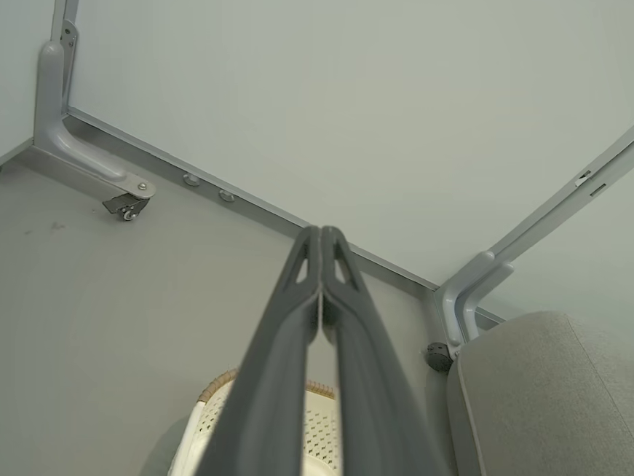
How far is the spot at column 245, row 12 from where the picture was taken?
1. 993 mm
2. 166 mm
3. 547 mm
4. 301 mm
3

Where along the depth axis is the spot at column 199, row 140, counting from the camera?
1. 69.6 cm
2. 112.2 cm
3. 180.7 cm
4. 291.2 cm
1

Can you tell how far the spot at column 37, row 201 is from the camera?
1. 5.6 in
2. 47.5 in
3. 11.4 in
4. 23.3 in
4

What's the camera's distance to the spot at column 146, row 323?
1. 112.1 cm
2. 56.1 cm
2

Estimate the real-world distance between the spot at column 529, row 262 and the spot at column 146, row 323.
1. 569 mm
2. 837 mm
2

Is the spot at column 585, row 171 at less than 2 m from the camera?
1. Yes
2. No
1

